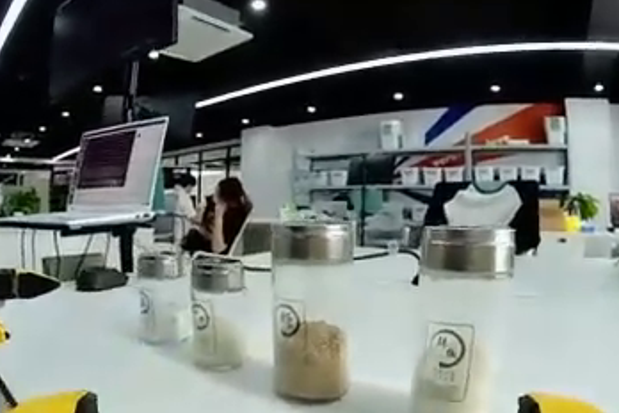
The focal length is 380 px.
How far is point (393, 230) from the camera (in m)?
4.344
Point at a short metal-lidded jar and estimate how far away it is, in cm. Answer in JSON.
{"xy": [217, 276], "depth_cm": 28.2}
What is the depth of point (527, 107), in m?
4.400
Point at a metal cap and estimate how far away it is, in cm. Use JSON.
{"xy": [466, 250], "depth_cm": 17.3}
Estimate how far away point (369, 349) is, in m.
0.338
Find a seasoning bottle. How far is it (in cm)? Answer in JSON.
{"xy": [313, 253], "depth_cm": 22.8}
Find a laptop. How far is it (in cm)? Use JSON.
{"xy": [120, 155], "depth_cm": 87.5}
